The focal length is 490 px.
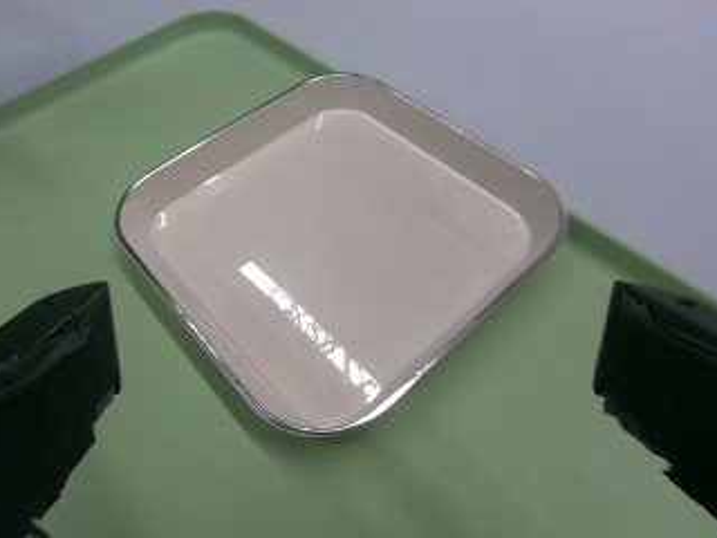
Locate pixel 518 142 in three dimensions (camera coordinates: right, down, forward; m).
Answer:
(0.082, -0.065, 0.259)

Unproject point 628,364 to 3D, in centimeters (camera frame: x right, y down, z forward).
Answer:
(4.4, 1.6, 8.3)

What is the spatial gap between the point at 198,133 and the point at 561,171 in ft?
0.626

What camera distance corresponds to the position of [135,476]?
16.5 cm

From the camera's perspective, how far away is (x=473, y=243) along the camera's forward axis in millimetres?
219

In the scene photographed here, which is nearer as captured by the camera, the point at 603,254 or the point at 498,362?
the point at 498,362

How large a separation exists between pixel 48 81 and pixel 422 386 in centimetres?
27.9

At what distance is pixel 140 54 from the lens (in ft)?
0.989

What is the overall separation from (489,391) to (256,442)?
0.086m

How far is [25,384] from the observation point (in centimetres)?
6.0

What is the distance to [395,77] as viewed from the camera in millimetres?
292

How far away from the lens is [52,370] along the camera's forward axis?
0.213 feet

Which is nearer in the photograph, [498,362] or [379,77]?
[498,362]

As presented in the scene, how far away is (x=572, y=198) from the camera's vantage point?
0.238 m

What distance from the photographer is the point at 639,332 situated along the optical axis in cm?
8.1

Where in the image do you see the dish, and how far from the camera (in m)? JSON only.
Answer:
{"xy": [339, 245], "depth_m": 0.220}

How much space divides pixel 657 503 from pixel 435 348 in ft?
0.272

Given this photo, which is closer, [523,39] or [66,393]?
[66,393]
